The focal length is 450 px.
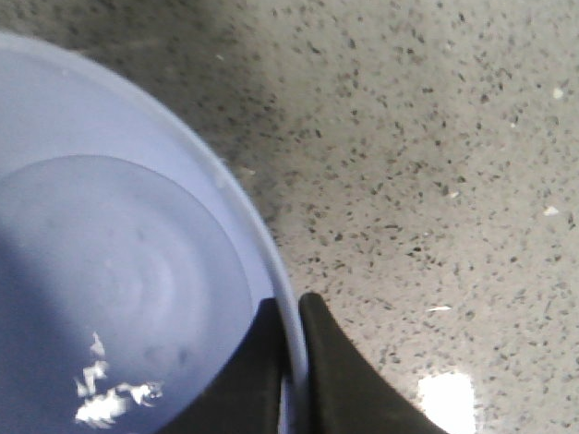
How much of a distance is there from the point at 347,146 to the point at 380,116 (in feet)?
0.051

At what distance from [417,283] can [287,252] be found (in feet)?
0.157

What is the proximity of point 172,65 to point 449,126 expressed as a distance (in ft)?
0.329

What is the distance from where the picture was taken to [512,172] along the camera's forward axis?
6.20 inches

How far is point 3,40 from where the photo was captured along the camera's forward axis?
0.117m

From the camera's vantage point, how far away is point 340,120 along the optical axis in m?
0.159

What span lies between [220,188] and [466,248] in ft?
0.291

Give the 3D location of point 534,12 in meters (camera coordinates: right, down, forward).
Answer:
(0.084, -0.070, 0.154)

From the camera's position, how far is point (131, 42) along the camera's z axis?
0.530 feet

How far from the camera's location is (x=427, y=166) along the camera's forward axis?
0.521 ft

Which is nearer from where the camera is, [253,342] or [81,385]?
[253,342]

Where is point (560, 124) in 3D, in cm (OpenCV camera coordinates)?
(9.4, -3.2, 15.6)

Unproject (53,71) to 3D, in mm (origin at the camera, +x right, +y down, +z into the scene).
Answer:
(-62, -38, 120)

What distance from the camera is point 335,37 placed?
15.8cm

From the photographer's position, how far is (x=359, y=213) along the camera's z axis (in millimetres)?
161

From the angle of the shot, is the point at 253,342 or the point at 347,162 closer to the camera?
the point at 253,342

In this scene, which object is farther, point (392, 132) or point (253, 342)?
point (392, 132)

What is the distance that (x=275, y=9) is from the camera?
0.158m

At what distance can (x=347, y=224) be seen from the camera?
0.531 feet

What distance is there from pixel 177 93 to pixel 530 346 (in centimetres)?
15.4

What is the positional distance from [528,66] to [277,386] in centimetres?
14.0
